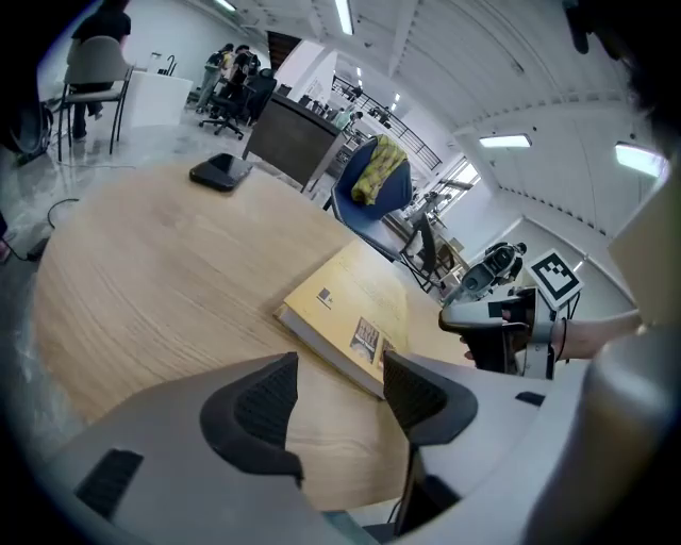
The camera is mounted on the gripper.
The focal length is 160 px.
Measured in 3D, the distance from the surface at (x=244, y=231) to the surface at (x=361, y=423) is 26.5 cm.
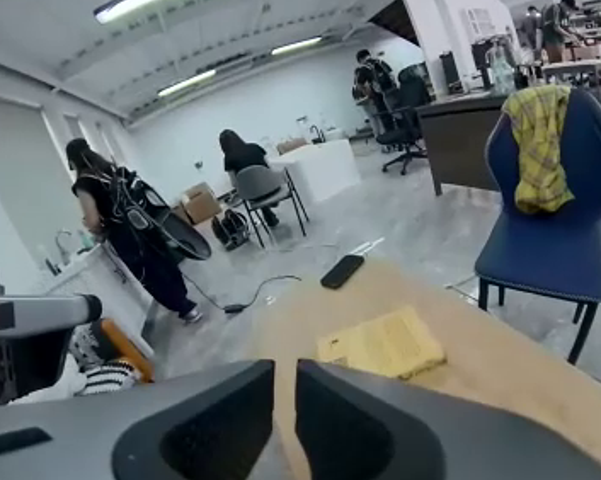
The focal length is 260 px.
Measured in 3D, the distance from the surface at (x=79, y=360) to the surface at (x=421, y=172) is 321.9 cm.
